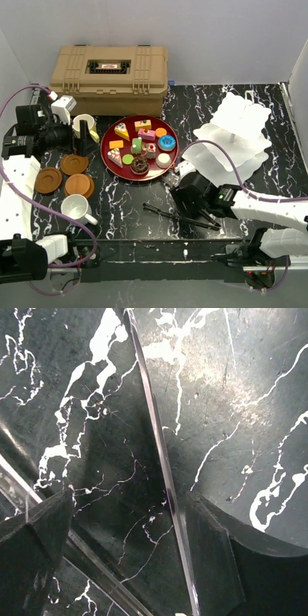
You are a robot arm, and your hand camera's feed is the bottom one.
(1) What advance is still needed to bring the fingertips level with the thin handle at 160,445 (centimetres)?
Solution: 3.4 centimeters
(2) Where does the thin handle at 160,445 sit laterally compared with the fingertips (centimetres)?
Solution: right: 2.0 centimeters
